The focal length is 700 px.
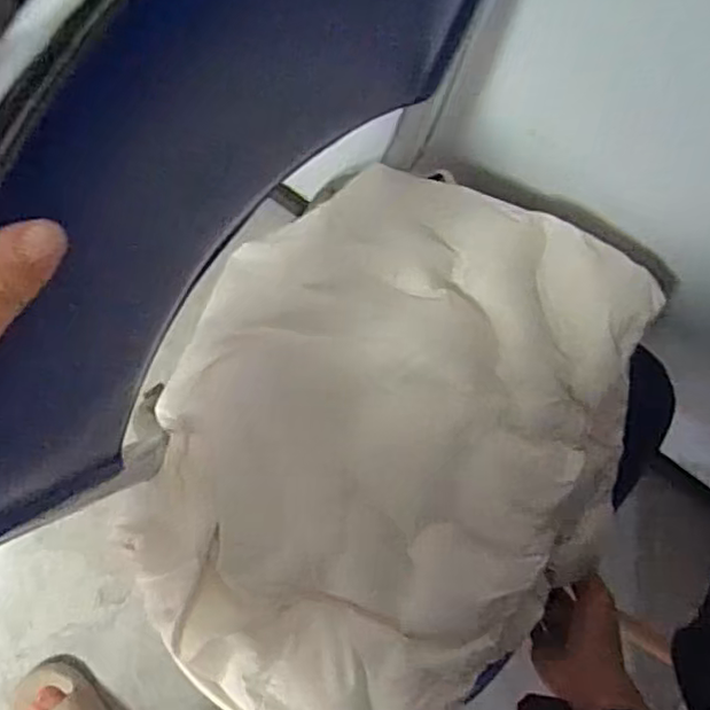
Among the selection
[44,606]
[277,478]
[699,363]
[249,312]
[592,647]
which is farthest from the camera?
[44,606]

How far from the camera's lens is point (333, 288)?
46.8 centimetres

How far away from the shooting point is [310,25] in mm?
301

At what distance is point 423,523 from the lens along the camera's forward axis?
427 mm

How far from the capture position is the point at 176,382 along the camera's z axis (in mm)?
497

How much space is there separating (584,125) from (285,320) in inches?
17.14

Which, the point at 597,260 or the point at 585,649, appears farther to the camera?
the point at 585,649

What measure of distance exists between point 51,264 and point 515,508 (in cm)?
32.0

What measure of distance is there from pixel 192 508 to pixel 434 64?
0.961 feet

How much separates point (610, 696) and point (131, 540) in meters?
0.360

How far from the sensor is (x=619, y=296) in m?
0.485

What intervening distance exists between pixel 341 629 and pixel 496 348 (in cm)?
20.7

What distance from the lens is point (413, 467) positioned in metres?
0.424

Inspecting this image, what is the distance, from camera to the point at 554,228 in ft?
1.601

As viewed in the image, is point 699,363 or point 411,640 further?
point 699,363

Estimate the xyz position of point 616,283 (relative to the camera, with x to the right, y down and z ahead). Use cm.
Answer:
(17.9, -4.8, 48.6)

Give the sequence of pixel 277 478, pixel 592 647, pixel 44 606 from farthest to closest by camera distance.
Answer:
pixel 44 606
pixel 592 647
pixel 277 478

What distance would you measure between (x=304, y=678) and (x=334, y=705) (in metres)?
0.026

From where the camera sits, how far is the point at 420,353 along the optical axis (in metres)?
0.437

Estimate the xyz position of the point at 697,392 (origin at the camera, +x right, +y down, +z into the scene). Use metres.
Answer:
(0.303, 0.034, 0.626)

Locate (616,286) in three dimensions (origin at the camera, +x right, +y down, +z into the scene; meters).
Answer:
(0.179, -0.047, 0.486)

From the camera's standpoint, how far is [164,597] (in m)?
0.423

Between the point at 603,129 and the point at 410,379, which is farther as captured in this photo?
the point at 603,129
